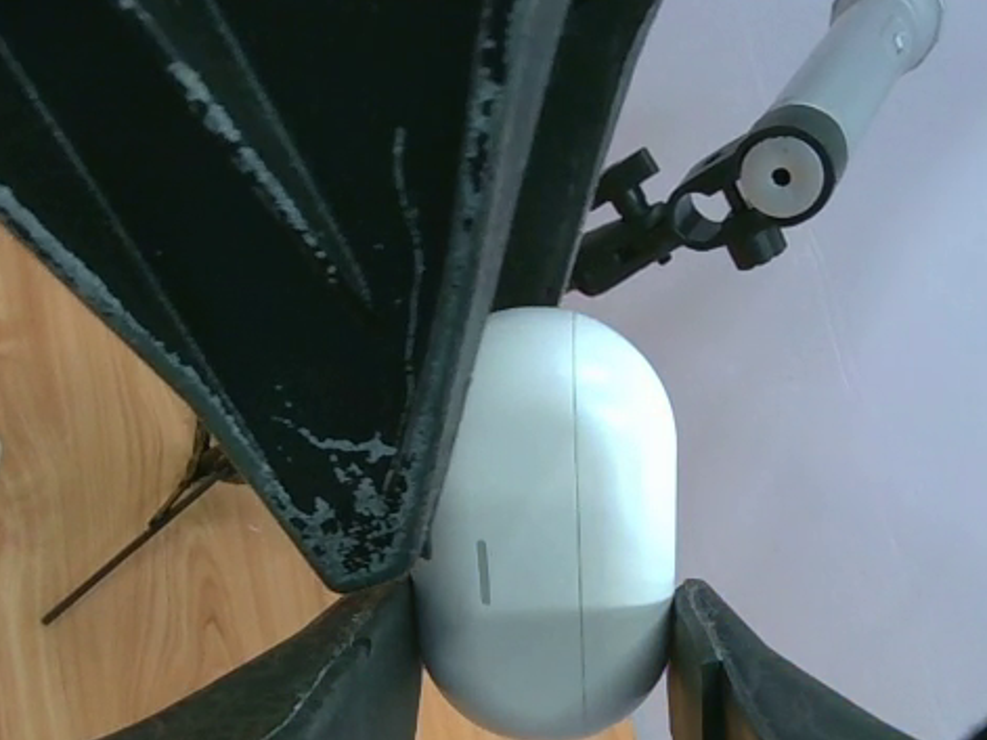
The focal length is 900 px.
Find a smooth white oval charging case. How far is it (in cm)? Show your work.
Location: (543, 581)
Endpoints: (522, 738), (581, 315)
Size in the image = sqrt((581 - 522)^2 + (738 - 315)^2) = 427 px
Actual size: about 6.3 cm
Distance from the camera = focal length * actual size / size in the image = 900 * 6.3 / 427 = 13.3 cm
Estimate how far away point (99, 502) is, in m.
0.434
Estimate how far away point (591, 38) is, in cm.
13.3
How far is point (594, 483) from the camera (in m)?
0.122
